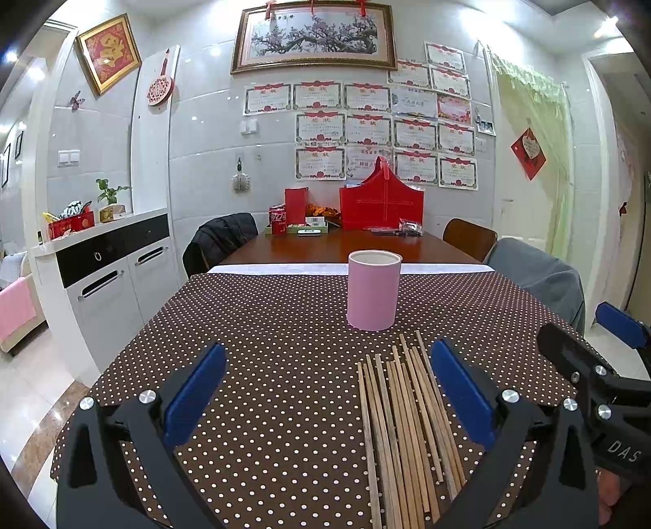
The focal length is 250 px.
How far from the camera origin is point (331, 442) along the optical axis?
198 mm

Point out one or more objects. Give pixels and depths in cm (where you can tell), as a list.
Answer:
- brown dotted tablecloth (285, 326): 39.6 cm
- cola can (278, 220): 105.5 cm
- pink cylindrical holder (373, 290): 36.2 cm
- bare wooden table (346, 246)
- white cabinet (110, 269)
- red box (381, 206): 117.2 cm

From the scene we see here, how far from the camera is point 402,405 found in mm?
234

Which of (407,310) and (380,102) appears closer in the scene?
(407,310)

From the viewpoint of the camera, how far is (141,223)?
1086 millimetres

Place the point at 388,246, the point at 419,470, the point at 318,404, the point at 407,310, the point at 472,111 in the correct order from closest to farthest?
the point at 419,470, the point at 318,404, the point at 407,310, the point at 388,246, the point at 472,111

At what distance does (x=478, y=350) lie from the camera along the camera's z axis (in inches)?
12.35

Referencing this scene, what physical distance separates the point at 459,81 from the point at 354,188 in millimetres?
1074

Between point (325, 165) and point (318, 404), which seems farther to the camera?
point (325, 165)

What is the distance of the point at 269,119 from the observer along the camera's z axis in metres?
1.196

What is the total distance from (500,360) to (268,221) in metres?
1.328

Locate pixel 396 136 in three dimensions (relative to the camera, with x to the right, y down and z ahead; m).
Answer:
(0.385, -0.769, 1.230)

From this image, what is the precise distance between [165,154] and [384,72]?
1.427 metres

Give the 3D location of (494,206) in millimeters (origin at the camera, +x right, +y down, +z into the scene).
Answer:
(1106, -434, 1353)

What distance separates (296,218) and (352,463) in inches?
46.04

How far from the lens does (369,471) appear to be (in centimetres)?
16.2

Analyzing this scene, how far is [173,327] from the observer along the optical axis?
1.184 ft

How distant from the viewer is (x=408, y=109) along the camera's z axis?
3.838 ft
